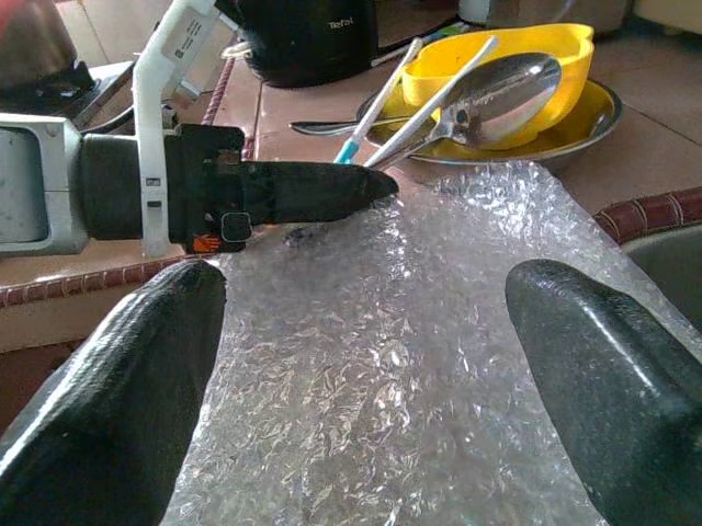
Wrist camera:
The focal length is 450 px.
> What's the depth to the point at (519, 407)? Tell me briefly.
Roughly 11.8 centimeters from the viewpoint.
> Going by depth from the camera, is the point at (285, 57) the nearer one relative to the point at (250, 256)?
No
> Find the distance between the point at (539, 144) and the camera. Tell me briefly.
27.4 centimeters.
> If I'm looking through this camera, how far away is the point at (636, 124)? Tell me briefly.
It's about 30.1 centimeters away.
> How far does the camera sit from the point at (267, 107)? Tell me briefly.
Looks like 44.8 centimeters.
